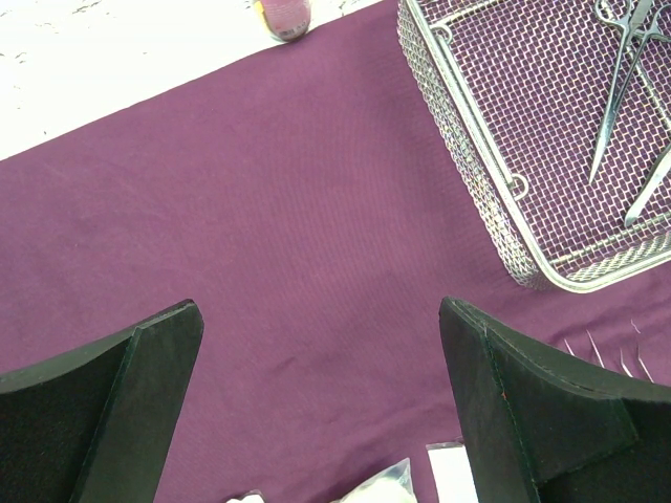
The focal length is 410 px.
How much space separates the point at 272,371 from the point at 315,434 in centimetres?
5.4

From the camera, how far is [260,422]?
297 millimetres

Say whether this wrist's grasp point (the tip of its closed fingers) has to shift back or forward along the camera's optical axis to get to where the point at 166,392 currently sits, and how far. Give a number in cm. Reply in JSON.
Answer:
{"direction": "back", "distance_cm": 3.2}

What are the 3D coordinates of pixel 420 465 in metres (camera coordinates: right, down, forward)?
(0.058, 0.148, 0.289)

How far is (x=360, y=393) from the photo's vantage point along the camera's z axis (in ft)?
0.973

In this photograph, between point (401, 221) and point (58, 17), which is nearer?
point (401, 221)

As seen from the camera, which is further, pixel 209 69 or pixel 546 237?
pixel 209 69

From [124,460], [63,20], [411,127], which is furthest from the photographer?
[63,20]

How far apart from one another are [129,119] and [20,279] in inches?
5.91

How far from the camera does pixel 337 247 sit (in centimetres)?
30.9

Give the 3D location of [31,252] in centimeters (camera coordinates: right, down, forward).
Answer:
(-24.0, -0.4, 31.7)

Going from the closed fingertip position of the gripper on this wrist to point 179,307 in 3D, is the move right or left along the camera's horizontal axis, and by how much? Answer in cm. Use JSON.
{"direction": "left", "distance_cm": 4.4}

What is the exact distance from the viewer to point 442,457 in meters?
0.289

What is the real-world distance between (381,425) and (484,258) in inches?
5.65

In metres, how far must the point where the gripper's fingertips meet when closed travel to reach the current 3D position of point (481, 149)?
0.158

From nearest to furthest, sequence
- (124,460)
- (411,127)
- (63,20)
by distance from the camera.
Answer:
(124,460), (411,127), (63,20)

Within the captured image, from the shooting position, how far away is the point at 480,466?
0.110m

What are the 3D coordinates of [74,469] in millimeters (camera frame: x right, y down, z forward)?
(-50, 41, 77)

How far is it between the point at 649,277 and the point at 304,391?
265 millimetres

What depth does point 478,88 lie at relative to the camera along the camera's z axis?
0.319 metres

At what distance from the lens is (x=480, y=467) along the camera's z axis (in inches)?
4.31

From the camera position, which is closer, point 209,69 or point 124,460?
point 124,460

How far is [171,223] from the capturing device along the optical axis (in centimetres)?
31.6

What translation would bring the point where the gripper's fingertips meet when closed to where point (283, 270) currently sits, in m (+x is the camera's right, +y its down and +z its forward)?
(-0.035, -0.008, 0.159)

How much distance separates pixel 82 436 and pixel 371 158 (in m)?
0.272

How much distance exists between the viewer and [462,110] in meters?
0.250
